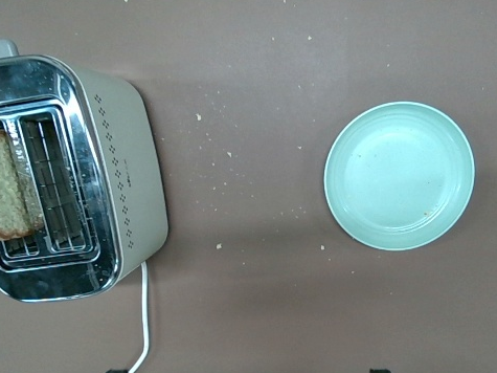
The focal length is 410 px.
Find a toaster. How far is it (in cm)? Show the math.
Pixel: (74, 121)
Opposite edges: (21, 56), (99, 293)
Size in pixels = √((99 − 21)² + (293 − 56)²) = 250 px
Actual size ≈ 24.2 cm
Depth = focal length × actual size / size in pixels = 410 × 24.2 / 250 = 39.7 cm
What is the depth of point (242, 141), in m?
0.562
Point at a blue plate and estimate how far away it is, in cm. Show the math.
Pixel: (400, 172)
Opposite edges: (324, 176), (473, 176)
Size in pixels = 473 − 324 = 149 px
Actual size ≈ 19.6 cm
Depth = focal length × actual size / size in pixels = 410 × 19.6 / 149 = 53.9 cm
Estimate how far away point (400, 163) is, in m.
0.551
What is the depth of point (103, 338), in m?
0.640
